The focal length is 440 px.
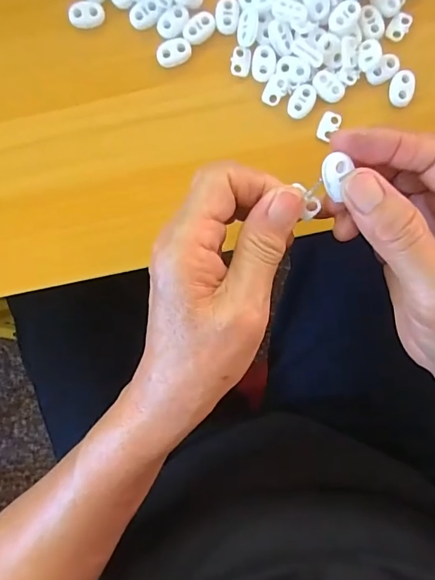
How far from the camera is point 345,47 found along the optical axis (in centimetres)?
28.2

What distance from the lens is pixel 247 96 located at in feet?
0.96

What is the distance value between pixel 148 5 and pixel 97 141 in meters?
0.09

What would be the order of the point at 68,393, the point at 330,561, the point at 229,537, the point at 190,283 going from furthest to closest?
the point at 68,393, the point at 229,537, the point at 330,561, the point at 190,283

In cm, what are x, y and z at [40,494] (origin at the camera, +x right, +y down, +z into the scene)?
(-10.3, 11.9, 25.8)

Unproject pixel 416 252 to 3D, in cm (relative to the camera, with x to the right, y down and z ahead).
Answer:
(8.5, -1.6, 19.0)

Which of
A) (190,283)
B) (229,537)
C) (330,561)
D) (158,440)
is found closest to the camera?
(190,283)

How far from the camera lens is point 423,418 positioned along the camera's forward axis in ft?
1.06

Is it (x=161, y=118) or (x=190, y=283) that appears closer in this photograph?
(x=190, y=283)

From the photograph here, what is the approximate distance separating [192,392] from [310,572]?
12.0cm

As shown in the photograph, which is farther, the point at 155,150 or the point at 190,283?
the point at 155,150

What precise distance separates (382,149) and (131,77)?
180 millimetres

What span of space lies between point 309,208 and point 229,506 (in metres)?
0.23

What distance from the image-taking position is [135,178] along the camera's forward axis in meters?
0.29

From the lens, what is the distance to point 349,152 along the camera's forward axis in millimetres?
196

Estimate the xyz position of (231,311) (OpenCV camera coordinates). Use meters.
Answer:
(0.006, 0.009, 0.196)

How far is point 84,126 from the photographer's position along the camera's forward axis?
28.7 centimetres

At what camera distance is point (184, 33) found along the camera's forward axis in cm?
28.7

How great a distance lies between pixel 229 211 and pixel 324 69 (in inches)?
5.82

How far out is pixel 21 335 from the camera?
425mm

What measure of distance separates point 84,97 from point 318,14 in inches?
6.24

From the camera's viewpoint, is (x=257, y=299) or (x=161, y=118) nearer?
(x=257, y=299)

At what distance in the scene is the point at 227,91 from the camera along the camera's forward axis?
293mm
